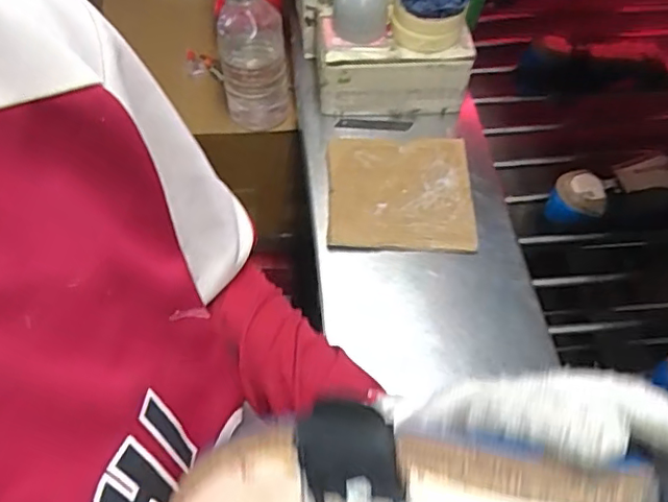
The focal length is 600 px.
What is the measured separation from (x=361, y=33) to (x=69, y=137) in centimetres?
62.8

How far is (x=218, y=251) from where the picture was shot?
1.175ft

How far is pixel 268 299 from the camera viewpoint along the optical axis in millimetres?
396

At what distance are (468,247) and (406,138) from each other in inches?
7.97

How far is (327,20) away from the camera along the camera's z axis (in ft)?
2.595

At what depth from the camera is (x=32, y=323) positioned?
0.661ft

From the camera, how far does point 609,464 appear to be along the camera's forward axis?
0.178m

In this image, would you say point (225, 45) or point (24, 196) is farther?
point (225, 45)

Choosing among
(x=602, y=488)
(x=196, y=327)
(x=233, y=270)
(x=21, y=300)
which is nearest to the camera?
(x=602, y=488)

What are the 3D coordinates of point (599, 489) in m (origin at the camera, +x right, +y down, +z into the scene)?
(0.079, 0.071, 0.176)

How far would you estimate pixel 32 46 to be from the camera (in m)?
0.199

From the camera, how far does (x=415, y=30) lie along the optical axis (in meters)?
0.747

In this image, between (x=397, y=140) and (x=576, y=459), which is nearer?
(x=576, y=459)

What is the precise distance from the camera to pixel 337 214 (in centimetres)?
72.0

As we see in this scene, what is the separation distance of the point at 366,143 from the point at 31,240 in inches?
23.90

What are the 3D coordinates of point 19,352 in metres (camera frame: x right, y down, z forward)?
(-0.102, 0.033, 0.194)

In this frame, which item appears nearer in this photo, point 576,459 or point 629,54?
point 576,459

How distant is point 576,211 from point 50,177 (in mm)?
664

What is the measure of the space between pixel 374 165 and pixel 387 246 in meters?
0.118

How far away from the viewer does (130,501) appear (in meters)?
0.232

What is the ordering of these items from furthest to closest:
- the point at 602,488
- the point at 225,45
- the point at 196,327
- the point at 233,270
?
1. the point at 225,45
2. the point at 233,270
3. the point at 196,327
4. the point at 602,488

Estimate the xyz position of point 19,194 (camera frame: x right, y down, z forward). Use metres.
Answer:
(-0.106, -0.019, 0.201)

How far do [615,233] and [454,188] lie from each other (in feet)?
0.732
